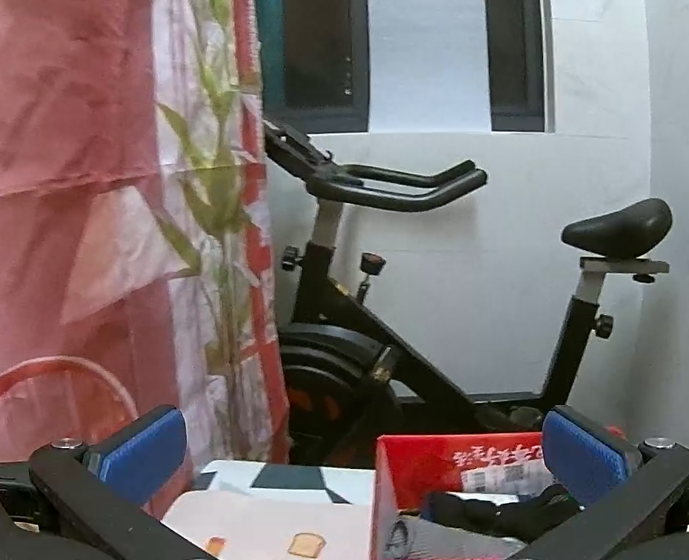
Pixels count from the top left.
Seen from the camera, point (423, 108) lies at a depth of 145 cm.
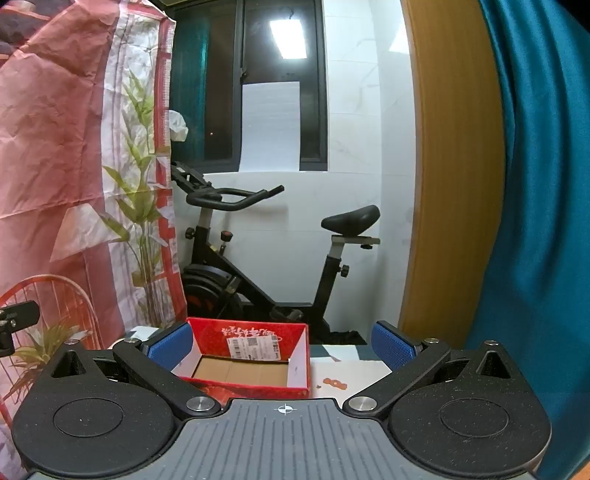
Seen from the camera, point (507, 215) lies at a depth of 42 cm.
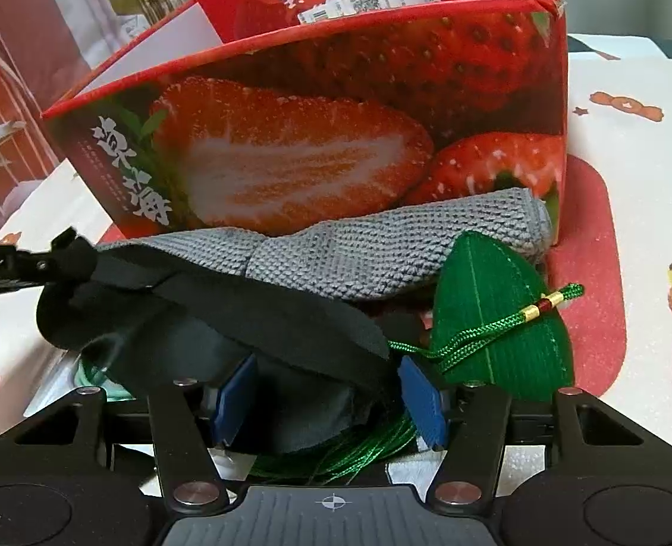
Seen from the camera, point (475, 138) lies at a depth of 17 cm.
